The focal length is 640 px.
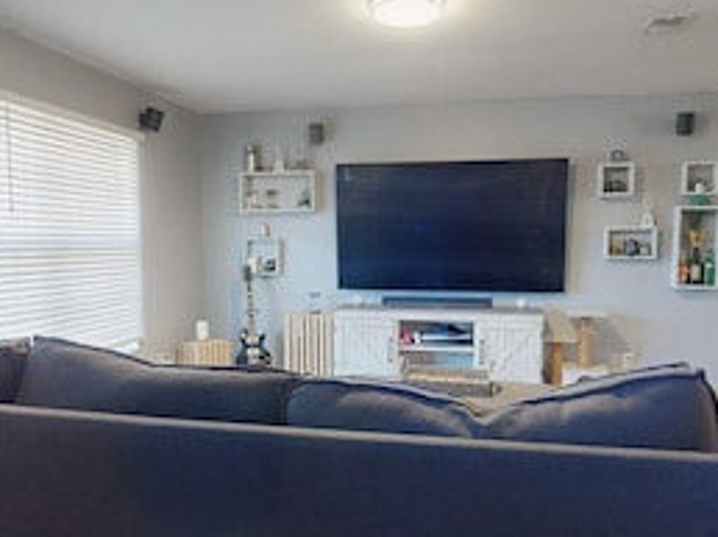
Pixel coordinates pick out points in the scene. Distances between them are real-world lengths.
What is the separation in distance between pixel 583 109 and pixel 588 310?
55.3 inches

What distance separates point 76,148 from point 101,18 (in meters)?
1.00

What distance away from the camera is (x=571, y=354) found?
4.52 m

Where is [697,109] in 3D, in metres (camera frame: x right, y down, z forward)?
(2.27, -1.05, 4.35)

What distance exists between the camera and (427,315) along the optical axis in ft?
14.7

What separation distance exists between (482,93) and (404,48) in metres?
1.18

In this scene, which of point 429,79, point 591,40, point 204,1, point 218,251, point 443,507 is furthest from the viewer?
point 218,251

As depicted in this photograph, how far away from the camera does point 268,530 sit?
1344 millimetres

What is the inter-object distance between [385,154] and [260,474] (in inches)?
145

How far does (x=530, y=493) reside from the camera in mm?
1207

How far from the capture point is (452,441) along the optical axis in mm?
1277

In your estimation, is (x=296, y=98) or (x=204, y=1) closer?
(x=204, y=1)

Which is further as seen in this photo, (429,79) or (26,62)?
(429,79)

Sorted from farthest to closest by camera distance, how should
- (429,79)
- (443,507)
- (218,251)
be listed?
1. (218,251)
2. (429,79)
3. (443,507)

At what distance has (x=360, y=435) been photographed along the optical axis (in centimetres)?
131

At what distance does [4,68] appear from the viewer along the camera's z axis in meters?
3.19

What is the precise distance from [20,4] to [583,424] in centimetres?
288

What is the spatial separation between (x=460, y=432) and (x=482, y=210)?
11.1 feet

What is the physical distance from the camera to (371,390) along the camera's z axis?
1.45 metres

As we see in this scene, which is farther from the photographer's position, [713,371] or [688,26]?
[713,371]

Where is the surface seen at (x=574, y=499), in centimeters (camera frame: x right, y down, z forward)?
(41, 44, 119)

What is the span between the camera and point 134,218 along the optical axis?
4293mm

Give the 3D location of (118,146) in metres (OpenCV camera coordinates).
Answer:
(-1.55, -0.77, 4.14)
